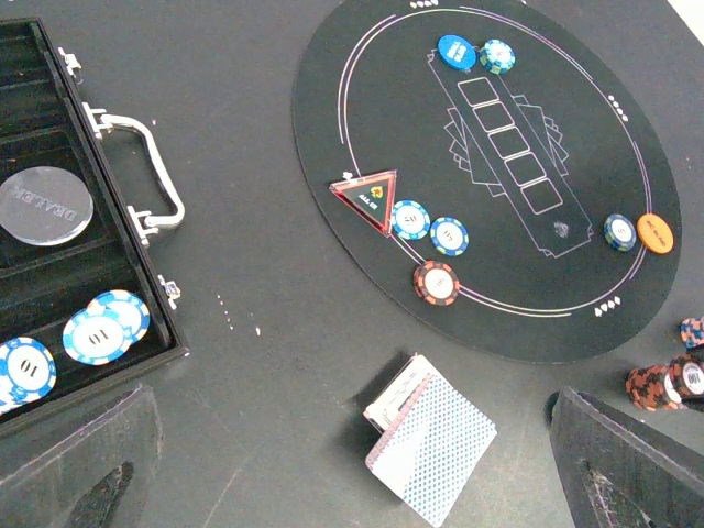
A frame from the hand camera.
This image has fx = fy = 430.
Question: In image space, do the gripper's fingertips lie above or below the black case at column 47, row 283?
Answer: below

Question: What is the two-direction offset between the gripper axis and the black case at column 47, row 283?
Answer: 21.6 centimeters left / 6.7 centimeters down

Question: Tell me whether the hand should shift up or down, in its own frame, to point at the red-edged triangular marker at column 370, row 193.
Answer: down

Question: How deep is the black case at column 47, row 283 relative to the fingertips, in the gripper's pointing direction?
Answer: 18.8 centimeters

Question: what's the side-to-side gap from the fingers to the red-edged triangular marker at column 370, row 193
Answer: 1.1 centimeters right

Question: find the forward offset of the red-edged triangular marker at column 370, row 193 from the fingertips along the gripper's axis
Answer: 32.3 centimeters

